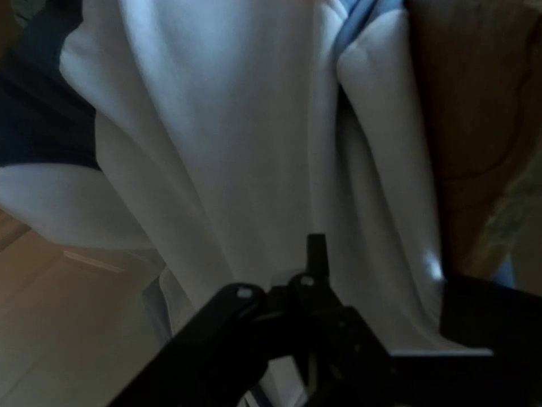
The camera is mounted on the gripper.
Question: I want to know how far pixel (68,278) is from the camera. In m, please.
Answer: 1.266 m

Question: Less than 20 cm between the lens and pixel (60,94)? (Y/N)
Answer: N

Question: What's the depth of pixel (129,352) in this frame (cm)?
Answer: 108.9 cm

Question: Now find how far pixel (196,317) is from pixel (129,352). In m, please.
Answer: 1.094 m

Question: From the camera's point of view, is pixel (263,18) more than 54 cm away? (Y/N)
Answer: N

